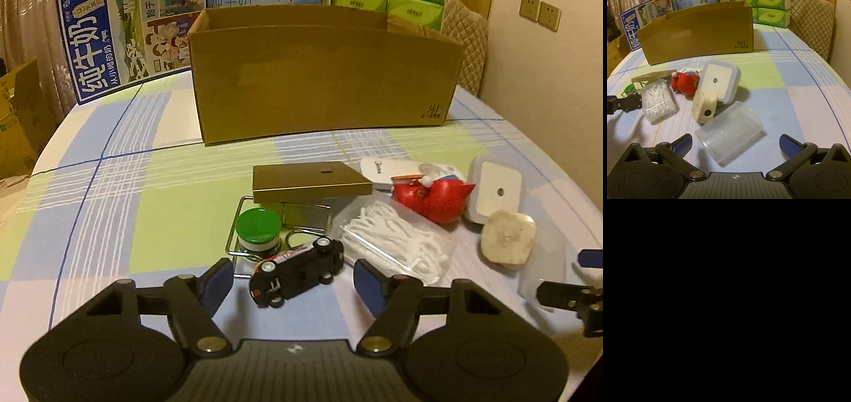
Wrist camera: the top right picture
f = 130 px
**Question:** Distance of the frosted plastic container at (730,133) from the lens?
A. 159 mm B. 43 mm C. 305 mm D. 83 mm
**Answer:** A.

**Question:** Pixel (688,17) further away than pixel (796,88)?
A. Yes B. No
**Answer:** A.

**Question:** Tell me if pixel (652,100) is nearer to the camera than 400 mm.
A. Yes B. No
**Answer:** A.

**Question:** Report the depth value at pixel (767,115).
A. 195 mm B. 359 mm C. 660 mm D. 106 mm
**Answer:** A.

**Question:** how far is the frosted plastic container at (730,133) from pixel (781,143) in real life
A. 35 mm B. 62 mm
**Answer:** B.

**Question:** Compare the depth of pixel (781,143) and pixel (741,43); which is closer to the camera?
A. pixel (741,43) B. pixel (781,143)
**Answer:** B.

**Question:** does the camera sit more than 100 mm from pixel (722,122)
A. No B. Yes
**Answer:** B.

